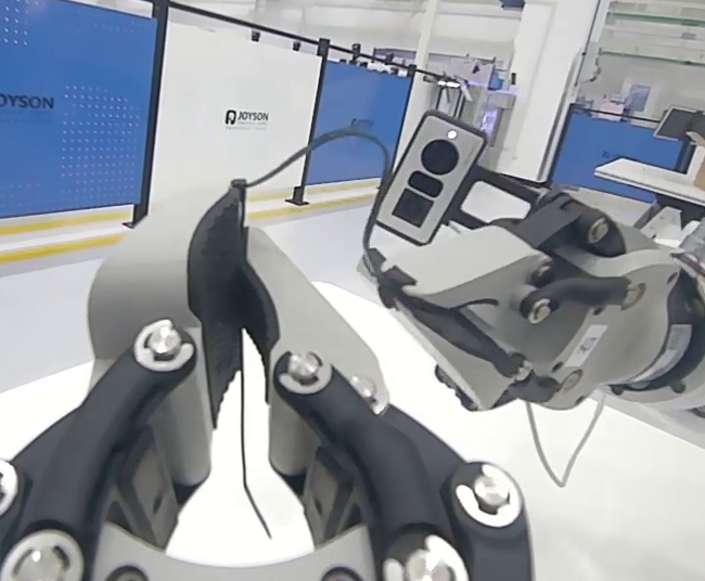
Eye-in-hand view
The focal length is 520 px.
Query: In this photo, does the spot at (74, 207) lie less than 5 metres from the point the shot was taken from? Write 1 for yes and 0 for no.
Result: 1
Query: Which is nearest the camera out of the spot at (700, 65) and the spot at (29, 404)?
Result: Pretty sure it's the spot at (29, 404).
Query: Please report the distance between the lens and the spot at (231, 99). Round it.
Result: 2.7 metres, roughly.
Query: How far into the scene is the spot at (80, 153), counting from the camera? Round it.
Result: It's about 2.0 metres away.
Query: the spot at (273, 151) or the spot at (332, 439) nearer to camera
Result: The spot at (332, 439) is in front.
